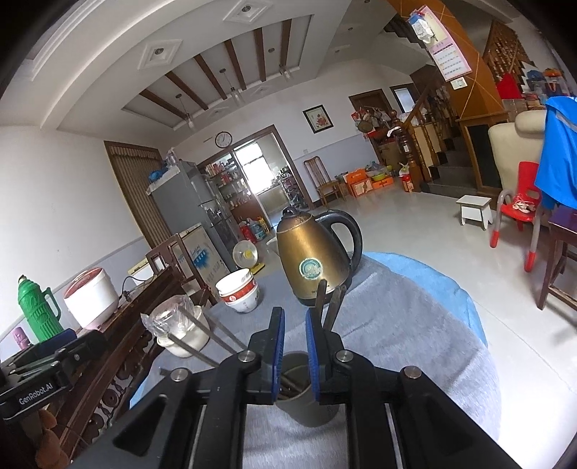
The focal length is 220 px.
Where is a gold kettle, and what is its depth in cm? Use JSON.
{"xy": [313, 254], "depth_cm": 49.2}
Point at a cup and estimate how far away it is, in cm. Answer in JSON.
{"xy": [305, 411], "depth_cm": 22.8}
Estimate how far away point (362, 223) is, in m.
2.655
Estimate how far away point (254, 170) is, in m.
4.525
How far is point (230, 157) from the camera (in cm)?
431.9
